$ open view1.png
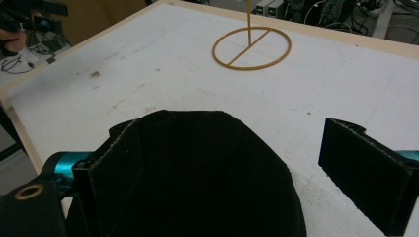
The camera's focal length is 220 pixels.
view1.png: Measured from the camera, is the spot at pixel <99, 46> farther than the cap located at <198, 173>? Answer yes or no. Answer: yes
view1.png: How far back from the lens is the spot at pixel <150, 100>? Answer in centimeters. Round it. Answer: 39 centimeters
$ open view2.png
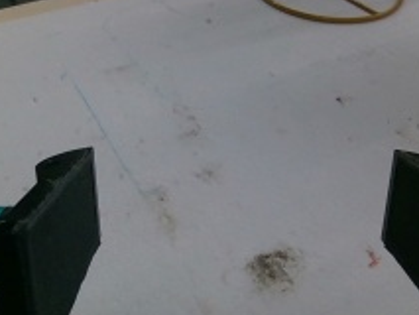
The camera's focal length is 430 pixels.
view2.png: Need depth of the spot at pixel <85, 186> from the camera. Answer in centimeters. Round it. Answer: 9 centimeters
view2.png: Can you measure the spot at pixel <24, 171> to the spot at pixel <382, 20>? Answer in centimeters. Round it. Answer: 35 centimeters
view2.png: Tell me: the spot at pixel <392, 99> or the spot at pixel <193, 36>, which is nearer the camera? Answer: the spot at pixel <392, 99>
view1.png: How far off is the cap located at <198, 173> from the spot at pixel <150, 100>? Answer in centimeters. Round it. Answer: 22 centimeters
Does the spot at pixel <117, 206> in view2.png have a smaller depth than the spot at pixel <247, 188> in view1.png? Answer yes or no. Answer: no
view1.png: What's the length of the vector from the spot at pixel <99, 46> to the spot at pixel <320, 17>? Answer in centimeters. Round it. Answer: 154 centimeters
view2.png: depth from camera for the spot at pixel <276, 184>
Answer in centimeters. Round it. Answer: 27 centimeters
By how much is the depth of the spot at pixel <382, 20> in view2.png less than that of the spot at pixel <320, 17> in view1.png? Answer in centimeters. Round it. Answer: 110 centimeters
